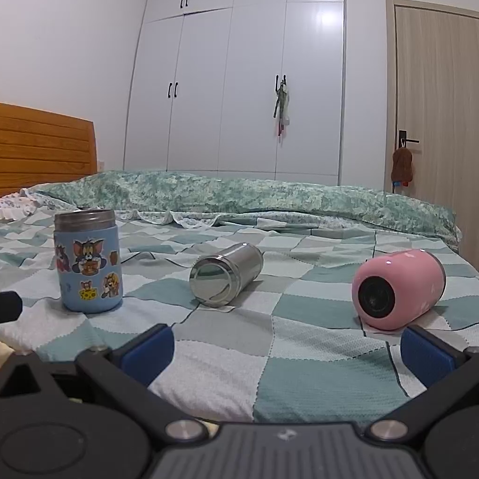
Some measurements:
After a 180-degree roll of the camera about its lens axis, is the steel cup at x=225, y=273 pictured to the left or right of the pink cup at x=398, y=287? right
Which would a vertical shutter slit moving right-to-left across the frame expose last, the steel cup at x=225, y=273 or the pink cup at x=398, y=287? the steel cup
